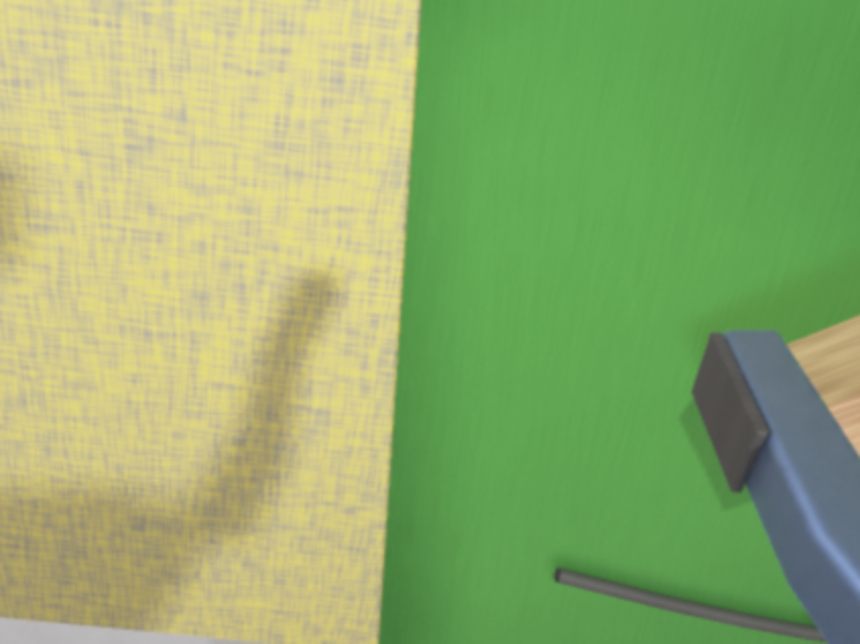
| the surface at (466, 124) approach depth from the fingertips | 14.1 cm. |
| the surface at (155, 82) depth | 23.8 cm. |
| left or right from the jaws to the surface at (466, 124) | Right. |
